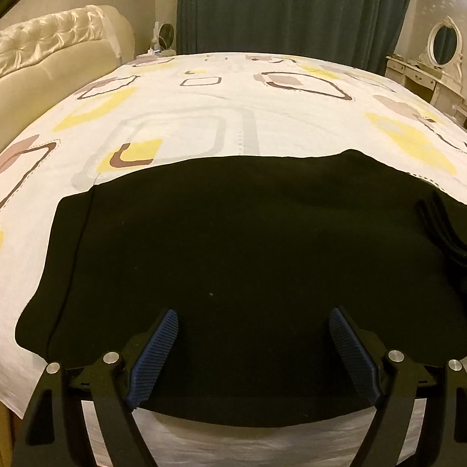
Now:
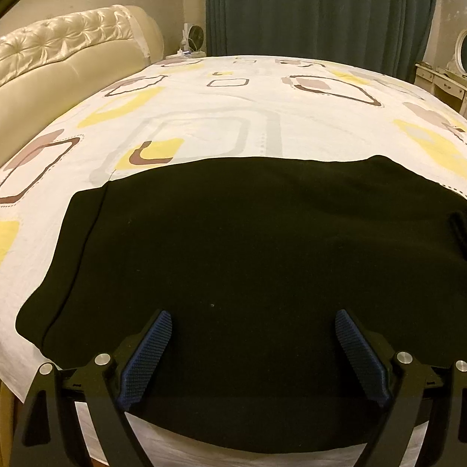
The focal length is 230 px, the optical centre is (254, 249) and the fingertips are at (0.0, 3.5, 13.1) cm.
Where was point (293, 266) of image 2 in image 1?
[281, 257]
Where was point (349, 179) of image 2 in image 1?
[325, 173]
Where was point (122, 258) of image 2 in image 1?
[118, 260]
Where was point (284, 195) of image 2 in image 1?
[266, 191]
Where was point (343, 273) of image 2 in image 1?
[326, 260]
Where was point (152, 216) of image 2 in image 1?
[144, 218]
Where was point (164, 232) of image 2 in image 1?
[157, 232]
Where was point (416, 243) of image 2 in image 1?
[390, 230]
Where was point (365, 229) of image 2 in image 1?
[343, 220]
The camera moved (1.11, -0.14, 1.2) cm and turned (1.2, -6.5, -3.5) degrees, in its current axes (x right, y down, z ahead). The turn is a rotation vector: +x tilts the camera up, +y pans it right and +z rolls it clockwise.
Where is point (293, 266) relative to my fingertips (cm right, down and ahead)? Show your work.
Match in image 1: (281, 257)
Lens distortion: small
Corrected for the turn = (281, 257) rotated by (-1.2, 6.5, 3.5) degrees = (307, 265)
Parallax in x = 307 - 293 = 14 px
Pixels from centre = 307 - 254 = 53 px
Depth = (focal length · move right - pixels from centre · move ahead) / parallax = (230 · 1.11 - 53 · 1.2) / 14 = (255.3 - 63.6) / 14 = 191.7 / 14 = 13.7 cm
Right of the camera = (x - centre x) · depth / focal length = (293 - 254) · 13.7 / 230 = 2.3 cm
Down from the camera = (y - centre y) · depth / focal length = (266 - 249) · 13.7 / 230 = 1.0 cm
From the fingertips = (right, down, depth) - fingertips = (2.3, 1.0, 13.7) - (0.0, 3.5, 13.1) = (2.3, -2.5, 0.6) cm
If I closed now, would that point be between the fingertips? no
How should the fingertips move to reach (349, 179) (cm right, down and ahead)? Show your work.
Match in image 1: (325, 173)
Lens distortion: too large to triangulate
Depth ≈ 19.0 cm
Right of the camera ≈ 8.8 cm
Down from the camera ≈ -6.4 cm
From the fingertips = (right, down, depth) - fingertips = (8.8, -6.4, 19.0) - (0.0, 3.5, 13.1) = (8.8, -9.9, 5.9) cm
If I closed now, would that point be between the fingertips? no
